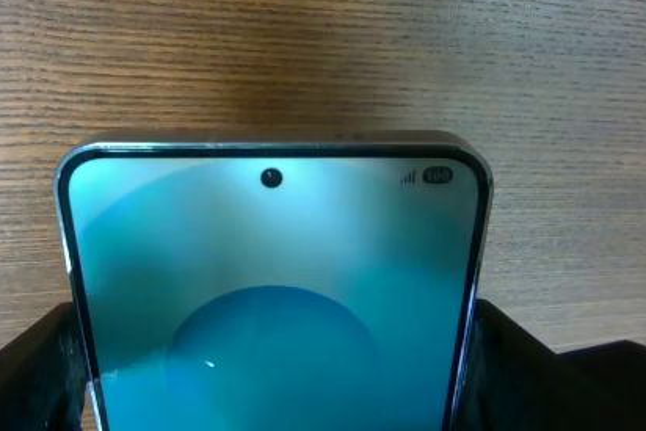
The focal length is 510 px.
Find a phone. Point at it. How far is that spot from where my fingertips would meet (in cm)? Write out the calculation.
Where the fingertips would meet: pixel (269, 330), depth ≈ 9.5 cm
Phone: pixel (275, 251), depth ≈ 8.5 cm
Ahead = object depth - fingertip depth = 8.5 - 9.5 = -1.0 cm
Right of the fingertips ≈ 0.1 cm
Down from the fingertips ≈ -1.7 cm
Straight-line distance = √(ahead² + right² + down²) = √((-1.0)² + 0.1² + (-1.7)²) = 2.0 cm
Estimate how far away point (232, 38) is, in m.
0.14
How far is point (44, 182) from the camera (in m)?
0.15
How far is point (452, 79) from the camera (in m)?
0.17
